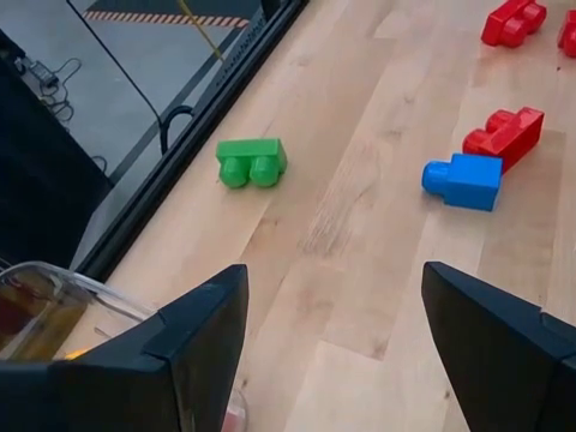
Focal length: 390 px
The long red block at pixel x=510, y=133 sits 285 mm from the gripper's fingertips.
